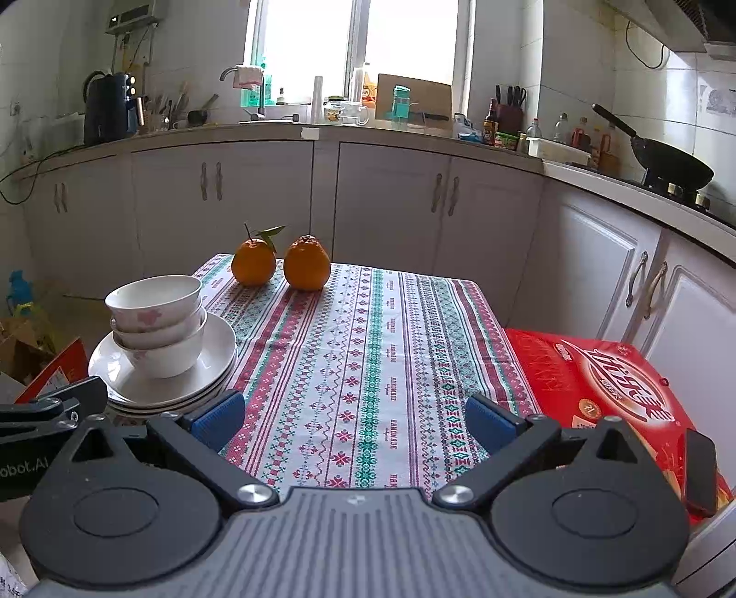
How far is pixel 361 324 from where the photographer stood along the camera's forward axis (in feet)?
1.649

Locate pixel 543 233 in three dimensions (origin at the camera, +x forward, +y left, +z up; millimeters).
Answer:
(1088, -675, 296)

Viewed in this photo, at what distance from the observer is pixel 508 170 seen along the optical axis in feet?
3.424

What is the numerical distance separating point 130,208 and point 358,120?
95.5cm

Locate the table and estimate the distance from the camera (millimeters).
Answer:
[377, 359], 434 millimeters

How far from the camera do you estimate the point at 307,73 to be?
136.1cm

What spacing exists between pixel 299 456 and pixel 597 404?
1.335 feet

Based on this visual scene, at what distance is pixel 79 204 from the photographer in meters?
1.078

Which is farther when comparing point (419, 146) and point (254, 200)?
point (254, 200)

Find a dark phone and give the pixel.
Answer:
[699,469]

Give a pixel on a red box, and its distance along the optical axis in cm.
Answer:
[598,396], 40.2 cm

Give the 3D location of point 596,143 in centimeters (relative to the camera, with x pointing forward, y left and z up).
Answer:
(109.5, -106.3, 76.3)

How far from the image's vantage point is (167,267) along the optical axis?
124.7 cm

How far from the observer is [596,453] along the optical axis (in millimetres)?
61

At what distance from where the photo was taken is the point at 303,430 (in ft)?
1.055

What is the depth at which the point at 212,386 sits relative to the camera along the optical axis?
305mm

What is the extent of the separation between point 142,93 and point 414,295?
1754 mm

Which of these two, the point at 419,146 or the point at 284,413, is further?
the point at 419,146

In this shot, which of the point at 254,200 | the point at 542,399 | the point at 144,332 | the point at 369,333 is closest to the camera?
the point at 144,332

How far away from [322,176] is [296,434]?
966 mm
